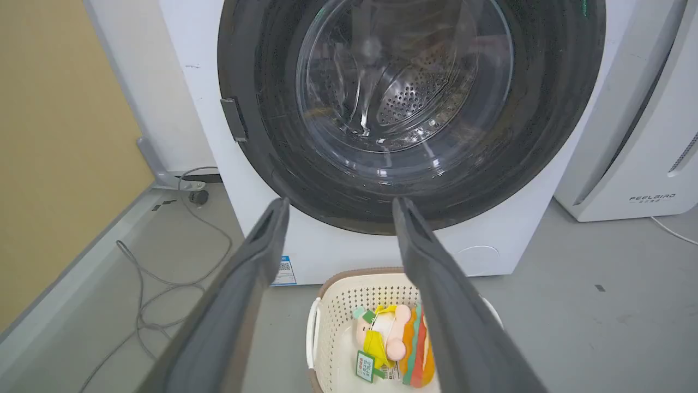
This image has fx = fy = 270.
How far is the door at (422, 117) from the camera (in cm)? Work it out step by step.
Physical size ≈ 46.3 cm
Edge pixels: (239, 117), (579, 117)
Size in the image = 579 - 239 = 340 px
Depth = focal length * physical size / size in the image = 270 * 46.3 / 340 = 36.8 cm
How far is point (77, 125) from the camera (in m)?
0.71
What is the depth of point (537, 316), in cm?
57.2
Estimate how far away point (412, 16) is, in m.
0.35
